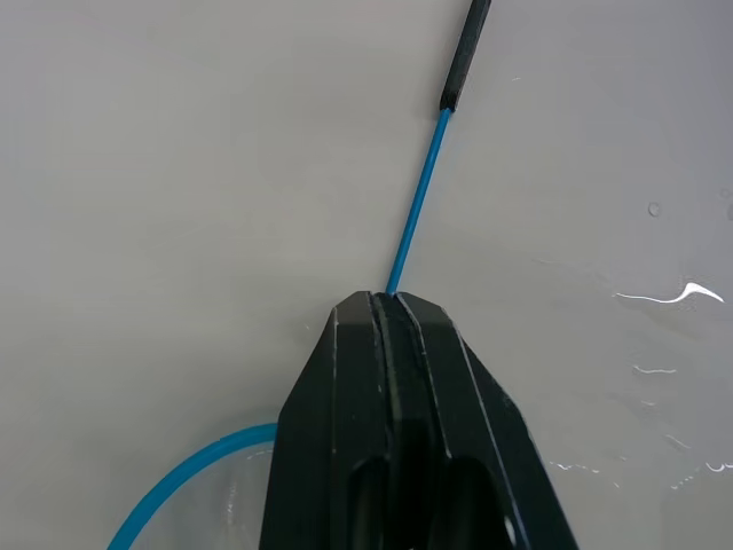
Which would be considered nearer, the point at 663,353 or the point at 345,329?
the point at 345,329

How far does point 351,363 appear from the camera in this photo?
6.6 cm

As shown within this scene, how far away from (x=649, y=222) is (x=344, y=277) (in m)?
0.077

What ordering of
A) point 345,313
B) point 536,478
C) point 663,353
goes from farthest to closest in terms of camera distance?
point 663,353, point 345,313, point 536,478

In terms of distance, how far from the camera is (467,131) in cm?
11.2

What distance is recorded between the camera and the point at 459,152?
0.113 meters

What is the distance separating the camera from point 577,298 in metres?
0.109

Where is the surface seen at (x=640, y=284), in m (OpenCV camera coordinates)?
(0.068, 0.002, 0.109)

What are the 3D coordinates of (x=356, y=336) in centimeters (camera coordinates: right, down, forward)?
(-0.1, 0.9, 7.2)

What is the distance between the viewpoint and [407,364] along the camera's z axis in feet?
0.219

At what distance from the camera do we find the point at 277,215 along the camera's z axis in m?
0.115

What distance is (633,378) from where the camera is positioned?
107 millimetres

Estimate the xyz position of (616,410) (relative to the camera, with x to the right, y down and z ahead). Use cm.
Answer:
(6.0, 3.2, 10.6)

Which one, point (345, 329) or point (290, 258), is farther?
point (290, 258)

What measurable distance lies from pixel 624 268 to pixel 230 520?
111 millimetres

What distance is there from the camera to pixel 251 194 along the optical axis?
0.117m

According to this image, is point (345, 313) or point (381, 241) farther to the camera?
point (381, 241)

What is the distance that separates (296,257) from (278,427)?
58 millimetres

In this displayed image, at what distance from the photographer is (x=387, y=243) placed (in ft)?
0.363

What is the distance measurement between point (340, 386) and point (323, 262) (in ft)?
0.174

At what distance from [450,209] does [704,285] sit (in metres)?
0.064

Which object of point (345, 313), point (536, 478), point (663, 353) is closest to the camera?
point (536, 478)
